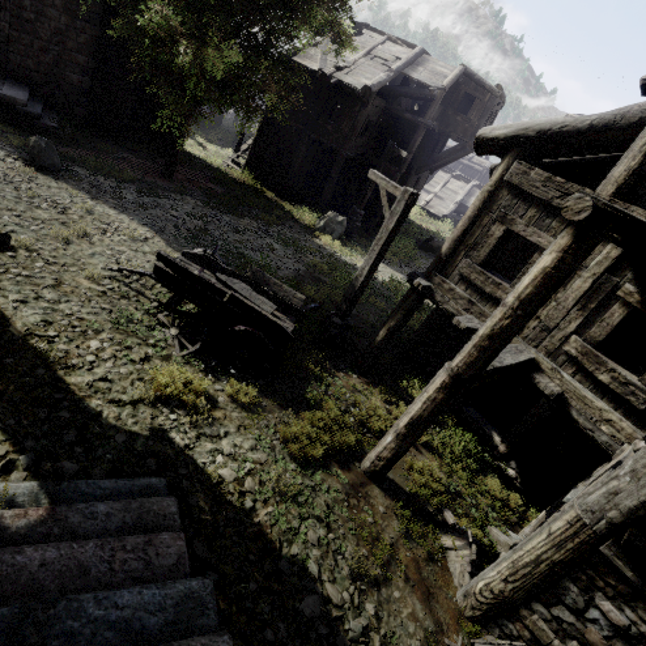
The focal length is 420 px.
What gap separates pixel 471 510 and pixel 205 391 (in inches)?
208

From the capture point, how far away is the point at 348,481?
7185 millimetres

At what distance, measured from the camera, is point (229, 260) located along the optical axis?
12634 millimetres

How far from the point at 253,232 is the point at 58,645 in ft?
46.9

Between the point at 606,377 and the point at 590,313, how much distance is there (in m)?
1.06

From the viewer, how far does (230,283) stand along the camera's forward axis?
9185 mm

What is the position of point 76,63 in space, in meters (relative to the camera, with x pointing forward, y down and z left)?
(16.04, -10.96, 10.41)

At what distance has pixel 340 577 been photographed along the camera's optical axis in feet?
18.6

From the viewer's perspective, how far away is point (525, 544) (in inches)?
228

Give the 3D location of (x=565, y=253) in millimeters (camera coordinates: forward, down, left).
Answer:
(5319, -871, -2908)

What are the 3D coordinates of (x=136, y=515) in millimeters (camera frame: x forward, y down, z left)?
(4383, 2014, 1973)

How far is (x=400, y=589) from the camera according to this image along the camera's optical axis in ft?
19.8

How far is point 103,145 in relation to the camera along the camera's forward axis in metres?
16.4

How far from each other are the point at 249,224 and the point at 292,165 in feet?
23.5

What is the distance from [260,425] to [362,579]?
8.78 feet

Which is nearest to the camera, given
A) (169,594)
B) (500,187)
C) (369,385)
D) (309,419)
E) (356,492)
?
(169,594)

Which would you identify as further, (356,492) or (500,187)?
(500,187)

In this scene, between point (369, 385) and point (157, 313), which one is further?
point (369, 385)

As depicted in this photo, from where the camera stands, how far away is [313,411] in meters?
7.90

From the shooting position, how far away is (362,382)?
34.3 feet

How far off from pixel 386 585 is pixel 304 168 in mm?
21204

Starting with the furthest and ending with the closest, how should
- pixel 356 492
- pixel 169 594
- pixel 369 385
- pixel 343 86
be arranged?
pixel 343 86, pixel 369 385, pixel 356 492, pixel 169 594
